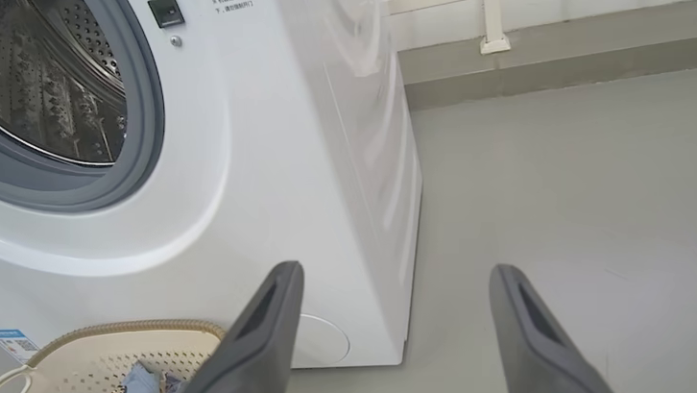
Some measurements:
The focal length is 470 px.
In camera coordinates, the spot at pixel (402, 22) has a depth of 43 inches.
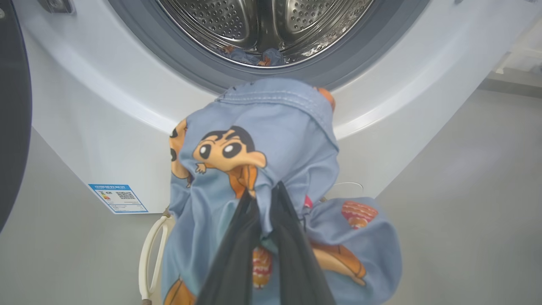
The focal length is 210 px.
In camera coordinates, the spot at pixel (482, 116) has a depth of 34 inches.
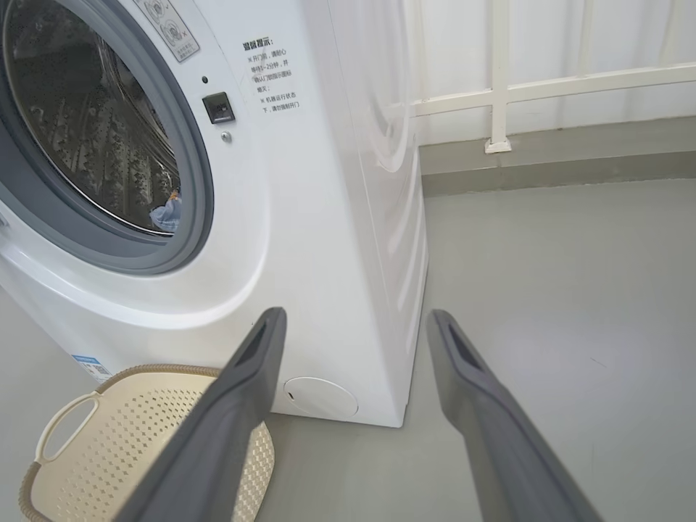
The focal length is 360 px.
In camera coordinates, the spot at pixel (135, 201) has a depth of 22 inches.
